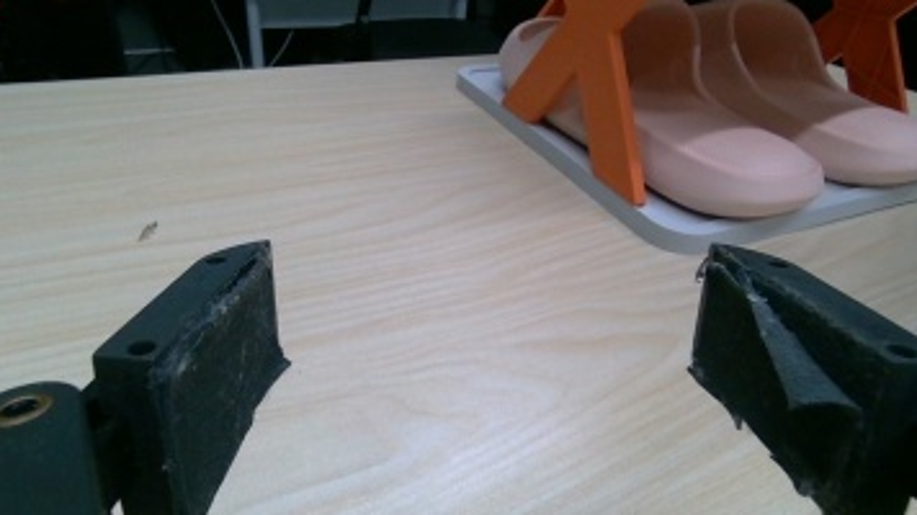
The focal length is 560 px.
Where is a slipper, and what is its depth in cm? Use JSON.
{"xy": [768, 78], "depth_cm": 38.1}
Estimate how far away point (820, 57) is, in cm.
38.1
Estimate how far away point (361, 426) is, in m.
0.18
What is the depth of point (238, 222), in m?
0.27
